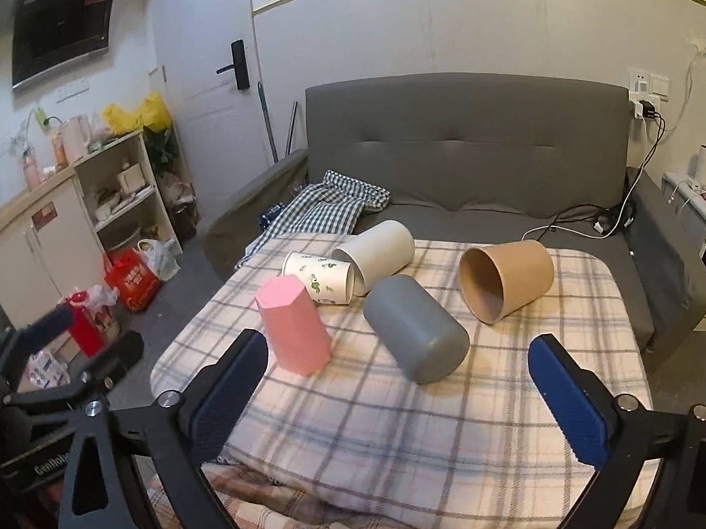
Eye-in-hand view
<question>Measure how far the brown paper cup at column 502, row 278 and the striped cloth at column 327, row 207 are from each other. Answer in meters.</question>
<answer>Around 0.759 m.</answer>
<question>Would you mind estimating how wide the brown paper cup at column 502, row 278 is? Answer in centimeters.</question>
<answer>Just about 7.3 cm.</answer>
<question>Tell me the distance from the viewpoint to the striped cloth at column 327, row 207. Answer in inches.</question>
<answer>The striped cloth at column 327, row 207 sits about 38.2 in away.</answer>
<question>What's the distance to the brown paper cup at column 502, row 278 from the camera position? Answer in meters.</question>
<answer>It's about 0.300 m away.</answer>
